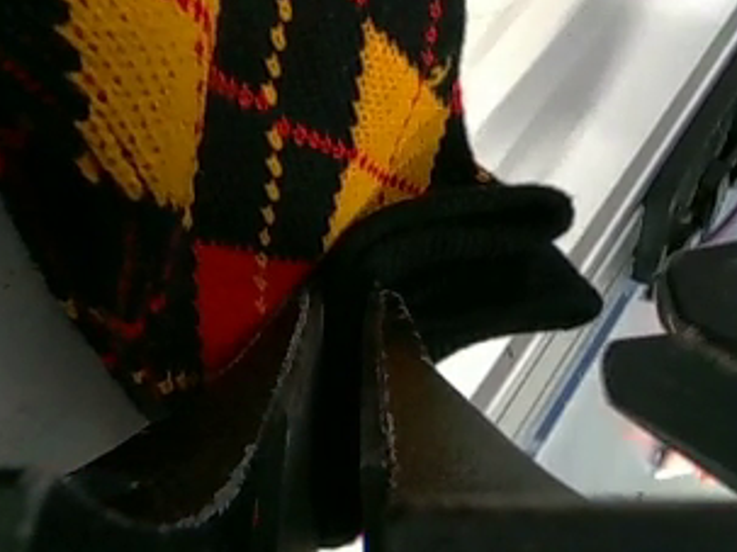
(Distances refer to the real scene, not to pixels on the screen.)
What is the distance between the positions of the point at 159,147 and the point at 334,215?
0.048 m

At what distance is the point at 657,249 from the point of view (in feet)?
1.204

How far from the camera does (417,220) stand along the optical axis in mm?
145

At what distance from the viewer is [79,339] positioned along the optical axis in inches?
4.53

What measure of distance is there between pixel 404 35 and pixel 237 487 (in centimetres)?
7.4

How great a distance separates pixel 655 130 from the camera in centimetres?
33.2

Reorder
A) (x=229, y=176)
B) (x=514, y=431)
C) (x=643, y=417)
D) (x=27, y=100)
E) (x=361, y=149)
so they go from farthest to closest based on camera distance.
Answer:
(x=514, y=431)
(x=643, y=417)
(x=361, y=149)
(x=229, y=176)
(x=27, y=100)

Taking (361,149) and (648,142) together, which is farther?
(648,142)

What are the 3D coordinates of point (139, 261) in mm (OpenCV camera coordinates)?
(-23, -2, 96)

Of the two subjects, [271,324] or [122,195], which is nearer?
[122,195]

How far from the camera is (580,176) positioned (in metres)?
0.272

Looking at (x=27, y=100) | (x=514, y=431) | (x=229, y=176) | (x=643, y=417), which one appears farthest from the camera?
(x=514, y=431)

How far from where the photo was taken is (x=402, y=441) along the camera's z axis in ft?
0.286

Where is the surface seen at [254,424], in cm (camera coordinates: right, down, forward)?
(-1.1, 1.4, 9.1)

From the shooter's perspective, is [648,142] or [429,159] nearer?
[429,159]

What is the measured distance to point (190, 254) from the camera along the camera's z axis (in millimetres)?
107

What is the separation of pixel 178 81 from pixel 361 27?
0.041 metres

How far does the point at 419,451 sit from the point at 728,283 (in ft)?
0.294

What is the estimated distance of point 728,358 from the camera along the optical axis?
0.497 ft

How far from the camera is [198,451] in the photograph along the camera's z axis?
0.084 metres

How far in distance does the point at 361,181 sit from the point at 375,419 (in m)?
0.050

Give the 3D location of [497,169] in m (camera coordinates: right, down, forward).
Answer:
(0.029, -0.024, 0.212)

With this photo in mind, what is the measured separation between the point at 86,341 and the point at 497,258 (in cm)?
7.1
